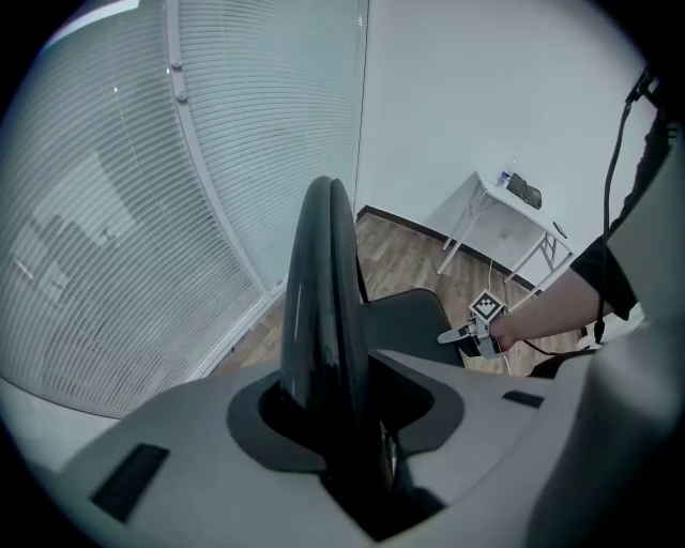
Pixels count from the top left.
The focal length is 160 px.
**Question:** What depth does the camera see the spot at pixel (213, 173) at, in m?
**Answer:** 0.418 m

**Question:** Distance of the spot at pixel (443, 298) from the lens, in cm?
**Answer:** 111.7 cm

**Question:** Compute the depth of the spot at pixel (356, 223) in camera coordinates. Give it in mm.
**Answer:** 1640 mm

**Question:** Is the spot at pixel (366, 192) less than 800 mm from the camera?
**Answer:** No

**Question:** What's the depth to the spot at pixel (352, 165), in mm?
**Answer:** 1122 mm

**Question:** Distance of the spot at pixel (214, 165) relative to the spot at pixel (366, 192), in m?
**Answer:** 1.444 m

